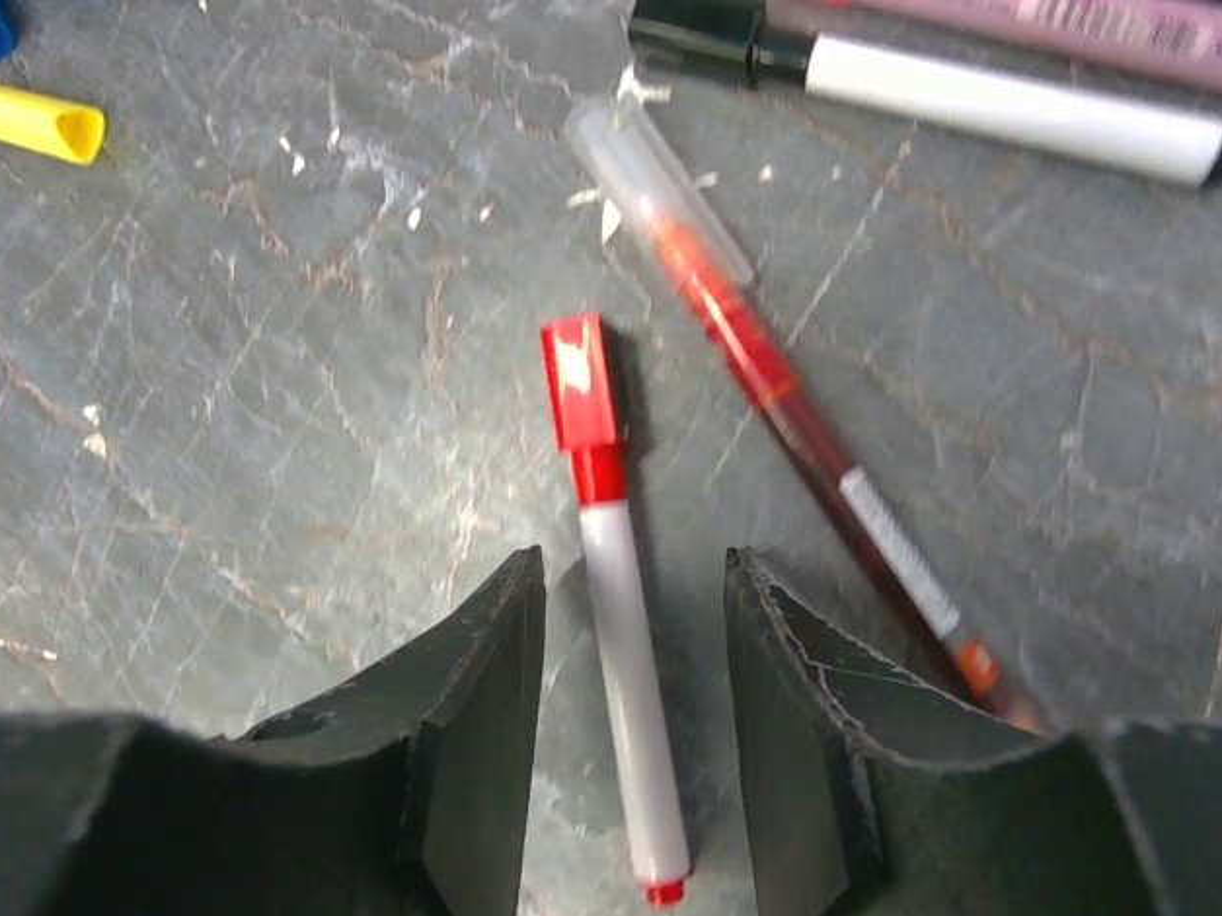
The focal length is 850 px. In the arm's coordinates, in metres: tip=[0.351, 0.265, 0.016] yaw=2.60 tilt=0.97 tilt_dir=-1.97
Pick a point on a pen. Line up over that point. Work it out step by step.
Pen: pixel (616, 141)
Going straight down, the gripper lands at: (639, 564)
Offset right in the picture ≈ -0.004 m
Offset up in the picture ≈ 0.079 m
Picture right, in the arm's axes = (cos(yaw), sin(yaw)) = (cos(2.60), sin(2.60)) = (-0.857, 0.516)
Picture up, in the arm's axes = (-sin(yaw), cos(yaw)) = (-0.516, -0.857)
Move = offset right × picture right + offset up × picture up = -0.004 × (-0.857, 0.516) + 0.079 × (-0.516, -0.857) = (-0.037, -0.070) m
Goal = tip + move = (0.351, 0.265) + (-0.037, -0.070) = (0.314, 0.195) m
Length of the move = √((-0.037)² + (-0.070)²) = 0.079 m
Lined up before the move (within 0.02 m)? 0.079 ≥ 0.02, so no
